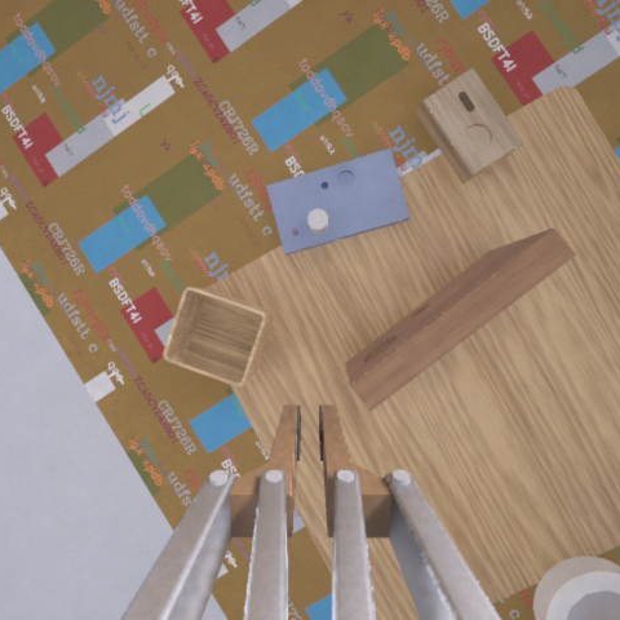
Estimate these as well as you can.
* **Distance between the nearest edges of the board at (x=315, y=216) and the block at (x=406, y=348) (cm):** 6.5
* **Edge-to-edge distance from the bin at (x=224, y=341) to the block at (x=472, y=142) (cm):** 20.1
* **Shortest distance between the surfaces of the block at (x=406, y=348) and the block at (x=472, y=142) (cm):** 6.2
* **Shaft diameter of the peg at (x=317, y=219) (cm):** 1.7
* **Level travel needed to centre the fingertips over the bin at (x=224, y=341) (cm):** 8.7
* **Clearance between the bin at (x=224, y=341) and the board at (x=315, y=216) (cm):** 5.2
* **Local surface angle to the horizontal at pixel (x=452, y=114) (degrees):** 0
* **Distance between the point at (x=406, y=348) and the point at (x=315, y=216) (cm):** 13.4
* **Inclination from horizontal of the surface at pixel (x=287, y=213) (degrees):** 0
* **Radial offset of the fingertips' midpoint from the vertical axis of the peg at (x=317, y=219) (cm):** 12.0
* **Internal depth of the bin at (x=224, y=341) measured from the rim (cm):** 4.3
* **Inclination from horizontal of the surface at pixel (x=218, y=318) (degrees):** 0
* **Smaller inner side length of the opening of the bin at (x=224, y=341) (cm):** 5.7
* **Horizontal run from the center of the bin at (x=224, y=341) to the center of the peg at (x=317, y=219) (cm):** 12.7
